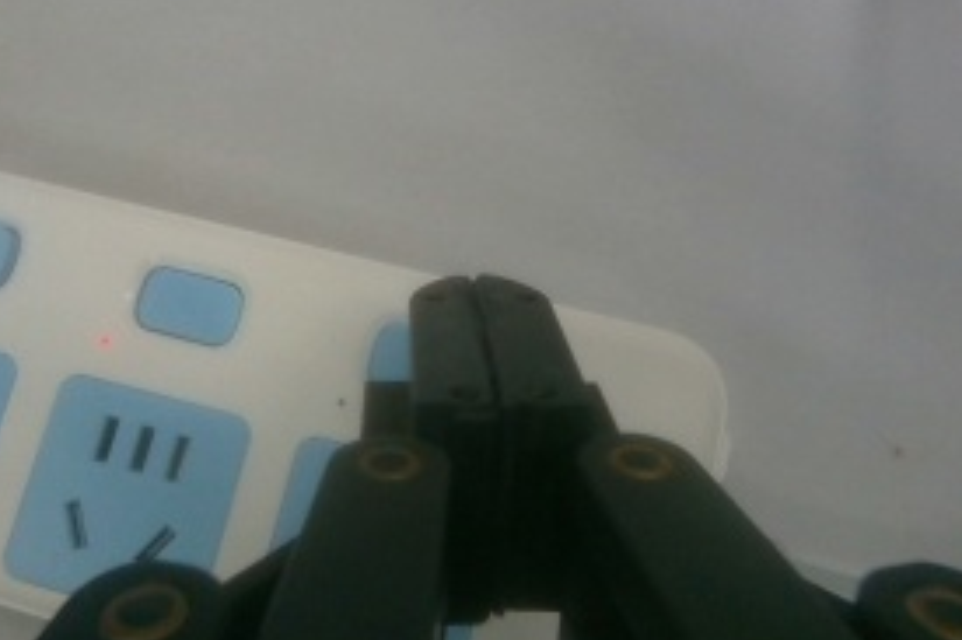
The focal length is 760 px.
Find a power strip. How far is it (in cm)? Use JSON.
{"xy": [47, 400], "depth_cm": 12.8}
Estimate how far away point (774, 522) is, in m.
0.148
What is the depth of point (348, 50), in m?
0.170
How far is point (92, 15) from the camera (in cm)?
17.5
